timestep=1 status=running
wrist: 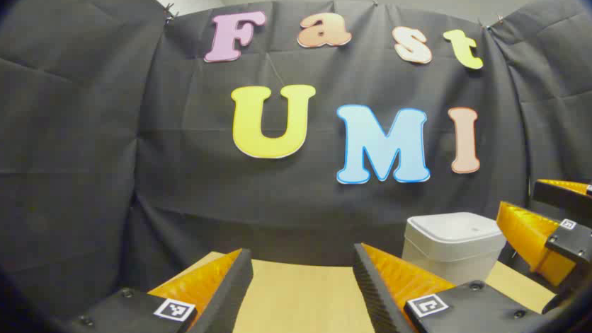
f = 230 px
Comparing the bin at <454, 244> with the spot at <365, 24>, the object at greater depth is the spot at <365, 24>.
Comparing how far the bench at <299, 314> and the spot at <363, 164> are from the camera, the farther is the spot at <363, 164>.
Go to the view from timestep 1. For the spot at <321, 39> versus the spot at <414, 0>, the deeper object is the spot at <414, 0>.
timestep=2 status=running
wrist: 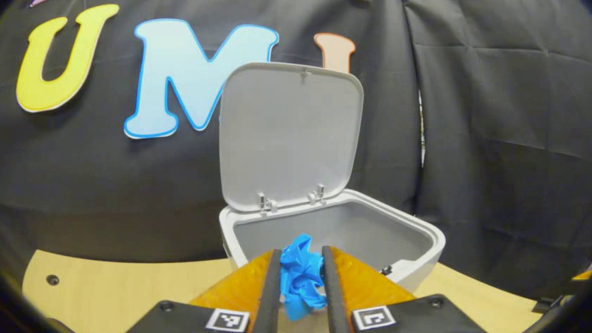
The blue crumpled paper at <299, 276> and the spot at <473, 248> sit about 96.1 cm from each other.
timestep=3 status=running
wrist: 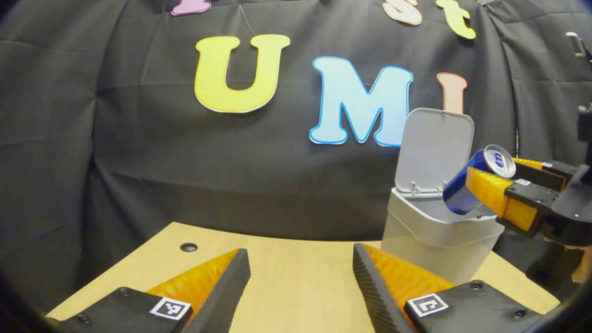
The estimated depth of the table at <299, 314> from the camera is 42.5 cm.
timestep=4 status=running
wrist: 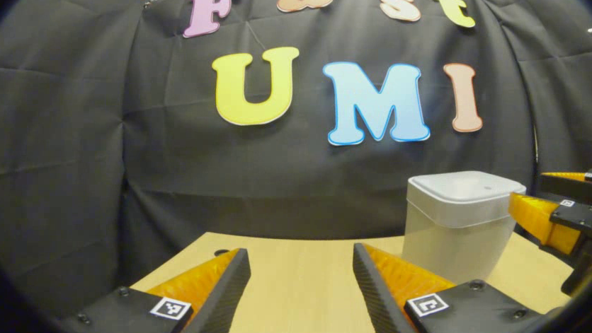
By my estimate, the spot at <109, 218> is 79.1 cm from the camera.
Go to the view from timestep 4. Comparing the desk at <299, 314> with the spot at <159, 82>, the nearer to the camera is the desk at <299, 314>.
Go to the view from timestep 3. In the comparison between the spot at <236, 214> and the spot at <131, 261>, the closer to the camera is the spot at <131, 261>.
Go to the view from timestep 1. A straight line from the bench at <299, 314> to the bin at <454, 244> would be 48.2 cm long.
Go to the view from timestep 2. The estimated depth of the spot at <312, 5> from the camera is 60.7 cm.
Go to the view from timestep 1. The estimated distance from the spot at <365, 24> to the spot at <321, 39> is 26.3 cm.
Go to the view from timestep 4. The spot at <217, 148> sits 83.4 cm from the camera.
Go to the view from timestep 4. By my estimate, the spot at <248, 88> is 80.5 cm from the camera.
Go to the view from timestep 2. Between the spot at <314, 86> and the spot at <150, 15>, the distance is 50.8 cm.
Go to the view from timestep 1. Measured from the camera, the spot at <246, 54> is 92.9 cm away.
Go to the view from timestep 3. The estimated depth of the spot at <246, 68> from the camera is 71.9 cm.
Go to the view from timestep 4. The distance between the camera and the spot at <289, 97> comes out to 79.8 cm.
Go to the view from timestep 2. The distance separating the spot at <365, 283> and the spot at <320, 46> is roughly 78.4 cm.
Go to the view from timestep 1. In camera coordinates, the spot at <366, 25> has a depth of 88.9 cm.
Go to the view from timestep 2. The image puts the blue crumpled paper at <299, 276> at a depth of 12.0 cm.
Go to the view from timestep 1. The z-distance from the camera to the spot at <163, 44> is 92.4 cm.
